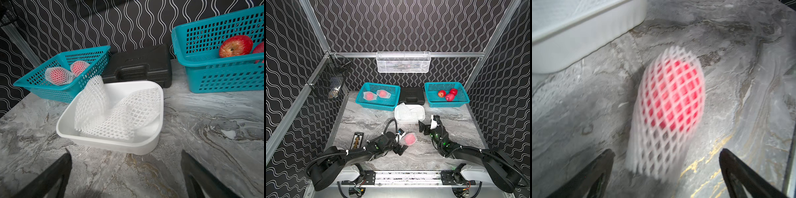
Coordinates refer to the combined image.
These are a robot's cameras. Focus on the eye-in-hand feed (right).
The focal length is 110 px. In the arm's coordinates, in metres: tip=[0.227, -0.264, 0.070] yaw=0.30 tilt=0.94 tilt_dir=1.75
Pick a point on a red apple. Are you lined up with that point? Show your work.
Red apple: at (674, 96)
Spot straight below the gripper: (660, 155)
Error right in the picture ~ 0.006 m
Error up in the picture ~ 0.051 m
Picture right, in the arm's axes = (cos(yaw), sin(yaw)) = (cos(0.30), sin(0.30)) = (0.955, 0.296)
Picture up, in the arm's axes = (-sin(yaw), cos(yaw)) = (-0.296, 0.955)
Move = error right * picture right + error up * picture up = 0.006 * (0.955, 0.296) + 0.051 * (-0.296, 0.955) = (-0.009, 0.050) m
Goal = tip + move = (0.227, -0.264) + (-0.009, 0.050) = (0.218, -0.214) m
Distance to move = sqrt((-0.009)**2 + 0.050**2) = 0.051 m
Lined up (within 0.02 m)? 0.051 >= 0.02, so no
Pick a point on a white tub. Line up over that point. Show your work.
White tub: at (571, 46)
Spot straight below the gripper: (660, 155)
Error right in the picture ~ -0.124 m
Error up in the picture ~ 0.118 m
Picture right, in the arm's axes = (cos(yaw), sin(yaw)) = (cos(0.30), sin(0.30)) = (0.955, 0.296)
Picture up, in the arm's axes = (-sin(yaw), cos(yaw)) = (-0.296, 0.955)
Move = error right * picture right + error up * picture up = -0.124 * (0.955, 0.296) + 0.118 * (-0.296, 0.955) = (-0.153, 0.076) m
Goal = tip + move = (0.227, -0.264) + (-0.153, 0.076) = (0.074, -0.188) m
Distance to move = sqrt((-0.153)**2 + 0.076**2) = 0.171 m
Lined up before the move (within 0.02 m)? 0.171 >= 0.02, so no
